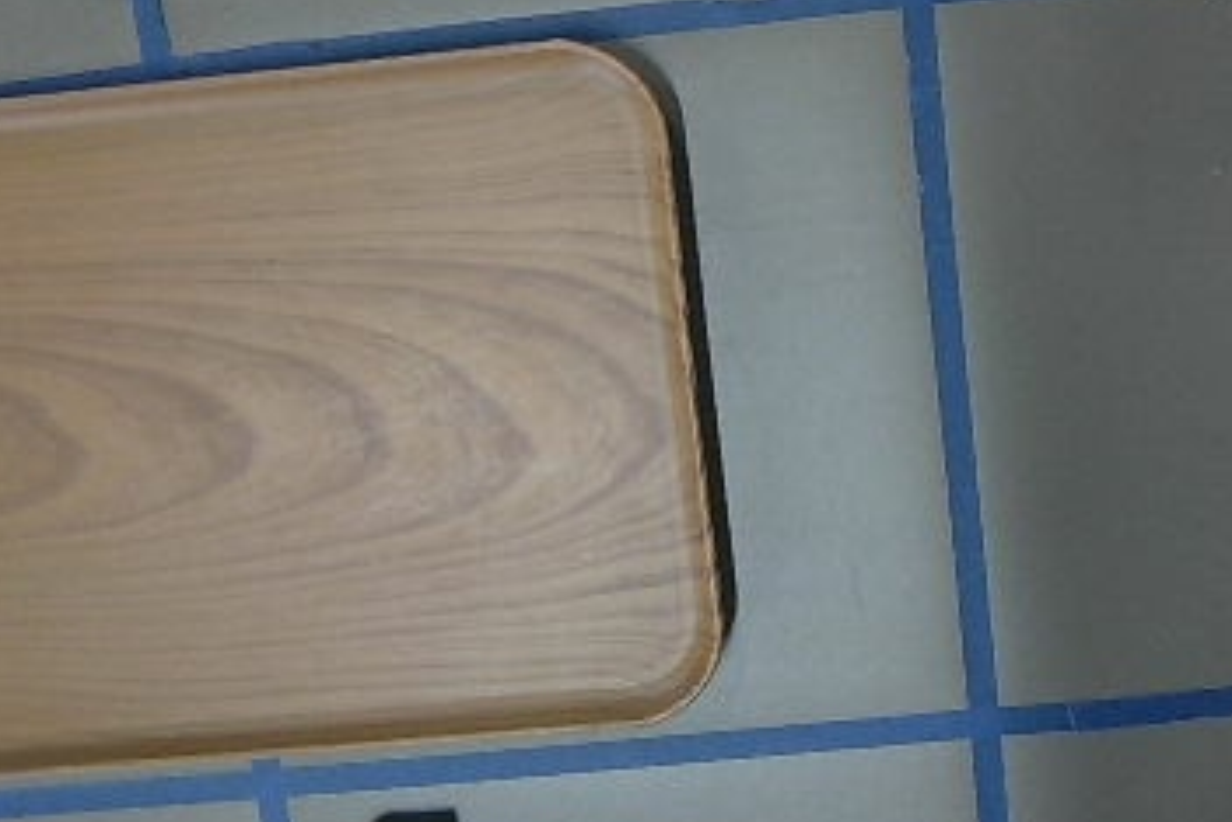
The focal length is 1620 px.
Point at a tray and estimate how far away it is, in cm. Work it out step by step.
Pixel: (215, 417)
Edge pixels: (193, 82), (263, 753)
Apparent size = √((263 − 193)² + (753 − 82)²) = 675 px
Actual size ≈ 22.5 cm
Distance from the camera = focal length × actual size / apparent size = 1620 × 22.5 / 675 = 54.0 cm
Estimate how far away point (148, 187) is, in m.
0.52
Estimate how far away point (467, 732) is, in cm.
54.0
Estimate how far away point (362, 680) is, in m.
0.54
